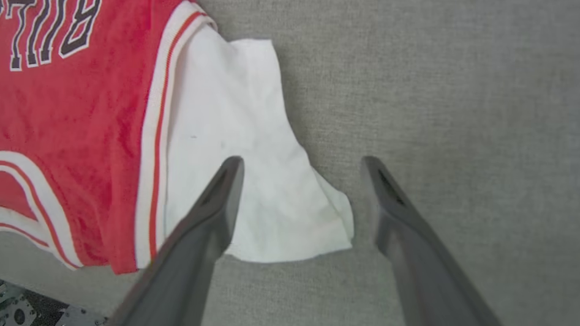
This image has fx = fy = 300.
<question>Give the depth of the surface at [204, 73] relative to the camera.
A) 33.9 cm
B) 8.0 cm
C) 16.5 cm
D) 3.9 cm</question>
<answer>C) 16.5 cm</answer>
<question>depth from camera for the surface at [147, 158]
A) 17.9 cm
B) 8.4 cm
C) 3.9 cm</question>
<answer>A) 17.9 cm</answer>
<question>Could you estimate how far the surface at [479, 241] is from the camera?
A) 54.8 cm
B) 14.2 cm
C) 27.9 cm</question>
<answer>B) 14.2 cm</answer>
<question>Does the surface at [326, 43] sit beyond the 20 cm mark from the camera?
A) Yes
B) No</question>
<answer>B) No</answer>
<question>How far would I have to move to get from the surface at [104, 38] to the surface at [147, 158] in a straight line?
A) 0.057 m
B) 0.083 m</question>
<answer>B) 0.083 m</answer>
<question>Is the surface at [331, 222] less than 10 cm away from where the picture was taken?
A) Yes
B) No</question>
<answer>B) No</answer>
